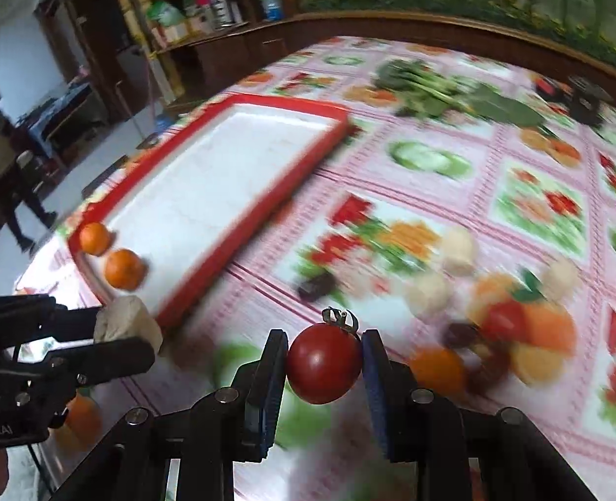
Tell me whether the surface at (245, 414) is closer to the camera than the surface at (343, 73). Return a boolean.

true

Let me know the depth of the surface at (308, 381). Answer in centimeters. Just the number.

10.0

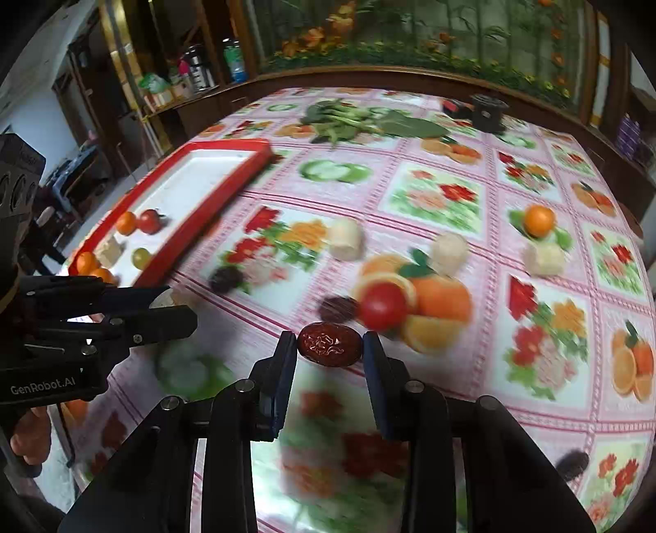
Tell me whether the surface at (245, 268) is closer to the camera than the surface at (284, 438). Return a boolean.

false

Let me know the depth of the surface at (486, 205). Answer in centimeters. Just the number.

21.5

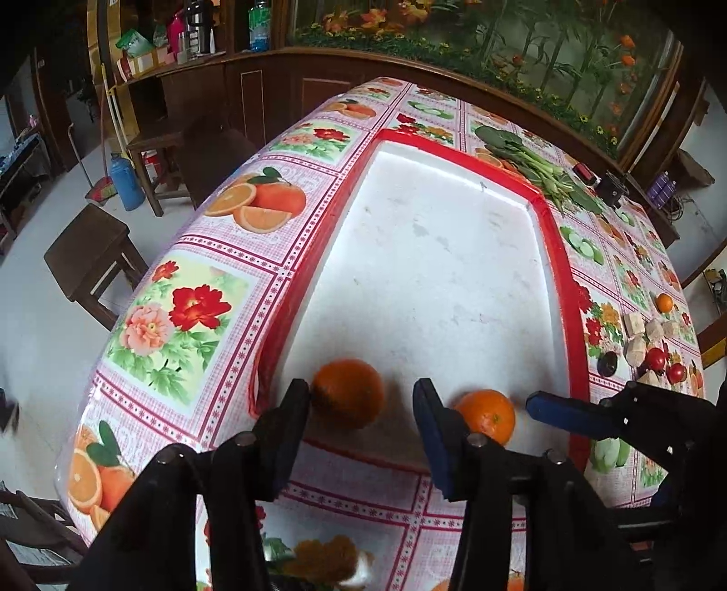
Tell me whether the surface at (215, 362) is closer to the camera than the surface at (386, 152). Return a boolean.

true

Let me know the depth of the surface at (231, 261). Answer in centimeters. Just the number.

17.4

